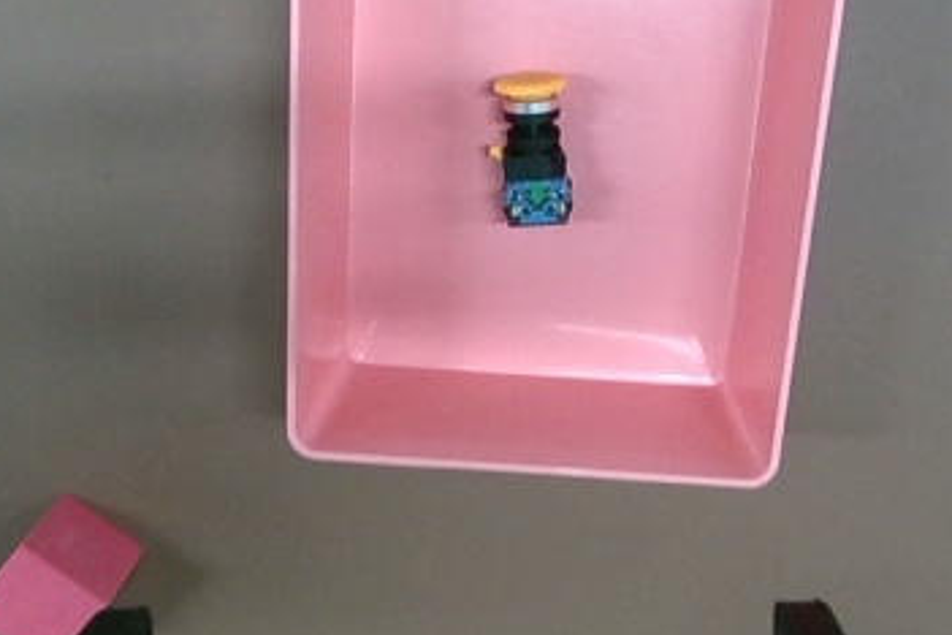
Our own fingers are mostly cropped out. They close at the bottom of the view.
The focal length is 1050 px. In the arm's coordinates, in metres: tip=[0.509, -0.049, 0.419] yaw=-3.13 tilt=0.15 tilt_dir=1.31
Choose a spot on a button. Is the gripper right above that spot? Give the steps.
Button: at (530, 147)
Going straight down, the gripper lands at: (535, 159)
Error right in the picture ≈ -0.003 m
Error up in the picture ≈ 0.006 m
Picture right, in the arm's axes = (cos(yaw), sin(yaw)) = (cos(-3.13), sin(-3.13)) = (-1.000, -0.012)
Picture up, in the arm's axes = (-sin(yaw), cos(yaw)) = (0.012, -1.000)
Move = error right × picture right + error up × picture up = -0.003 × (-1.000, -0.012) + 0.006 × (0.012, -1.000) = (0.003, -0.006) m
Target = tip + move = (0.509, -0.049) + (0.003, -0.006) = (0.512, -0.055) m
Distance to move = √(0.003² + (-0.006)²) = 0.007 m
Lined up (within 0.02 m)? 0.007 < 0.02, so yes
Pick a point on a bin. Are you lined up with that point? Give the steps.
Bin: at (817, 126)
Going straight down, the gripper lands at: (535, 159)
Error right in the picture ≈ 0.128 m
Error up in the picture ≈ 0.026 m
Picture right, in the arm's axes = (cos(yaw), sin(yaw)) = (cos(-3.13), sin(-3.13)) = (-1.000, -0.012)
Picture up, in the arm's axes = (-sin(yaw), cos(yaw)) = (0.012, -1.000)
Move = error right × picture right + error up × picture up = 0.128 × (-1.000, -0.012) + 0.026 × (0.012, -1.000) = (-0.128, -0.028) m
Target = tip + move = (0.509, -0.049) + (-0.128, -0.028) = (0.381, -0.077) m
Distance to move = √((-0.128)² + (-0.028)²) = 0.131 m
Lined up (within 0.02 m)? 0.131 ≥ 0.02, so no
